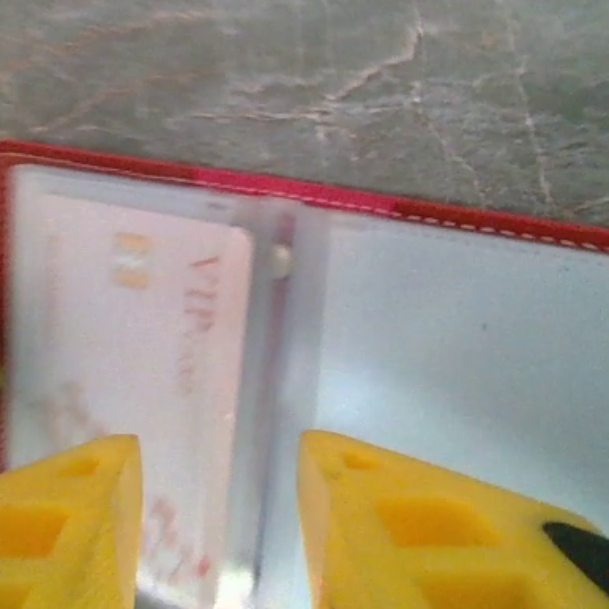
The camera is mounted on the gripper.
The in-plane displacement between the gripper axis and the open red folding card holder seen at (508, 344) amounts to 0.051 metres to the right and 0.007 metres up.
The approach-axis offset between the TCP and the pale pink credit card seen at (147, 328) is 0.052 metres.
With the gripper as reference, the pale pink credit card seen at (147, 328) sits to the left.
